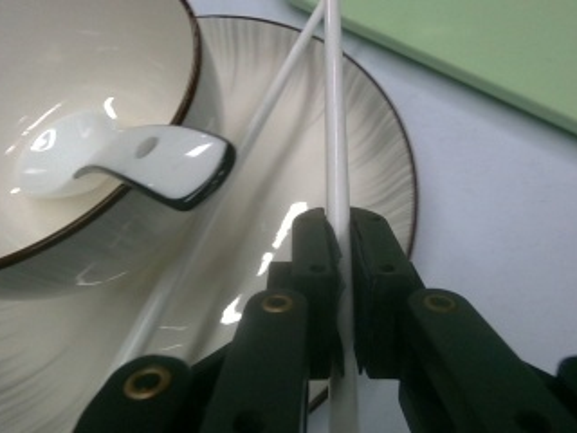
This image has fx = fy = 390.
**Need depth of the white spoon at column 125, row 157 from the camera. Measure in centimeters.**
8.7

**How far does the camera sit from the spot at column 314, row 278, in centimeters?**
7.6

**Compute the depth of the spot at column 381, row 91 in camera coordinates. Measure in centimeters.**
14.8

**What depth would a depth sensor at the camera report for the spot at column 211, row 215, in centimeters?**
16.3

